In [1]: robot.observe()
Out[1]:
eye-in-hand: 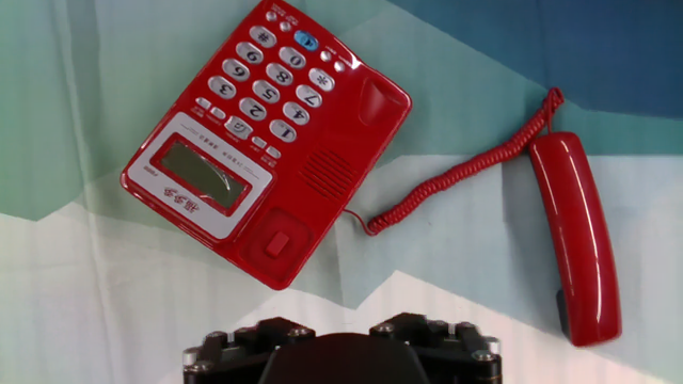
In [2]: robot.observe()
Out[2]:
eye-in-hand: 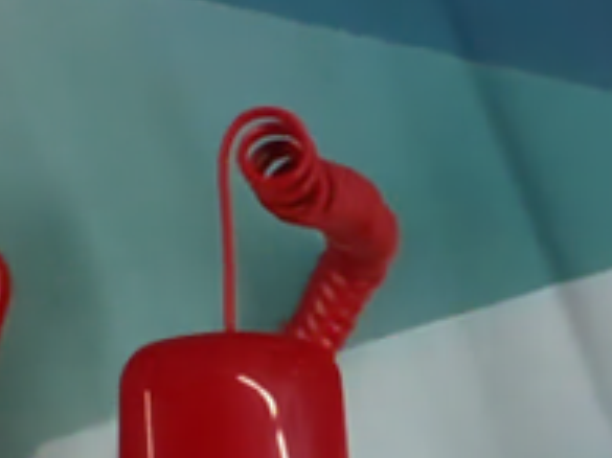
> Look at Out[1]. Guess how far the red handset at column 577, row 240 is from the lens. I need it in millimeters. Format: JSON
{"estimate_mm": 415}
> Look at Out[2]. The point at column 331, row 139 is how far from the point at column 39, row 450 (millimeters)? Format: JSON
{"estimate_mm": 106}
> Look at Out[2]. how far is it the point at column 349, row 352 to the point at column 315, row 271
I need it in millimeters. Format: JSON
{"estimate_mm": 24}
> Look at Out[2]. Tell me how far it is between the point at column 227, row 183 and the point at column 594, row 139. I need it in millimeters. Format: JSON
{"estimate_mm": 95}
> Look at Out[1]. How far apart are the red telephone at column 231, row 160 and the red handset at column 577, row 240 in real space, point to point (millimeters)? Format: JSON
{"estimate_mm": 299}
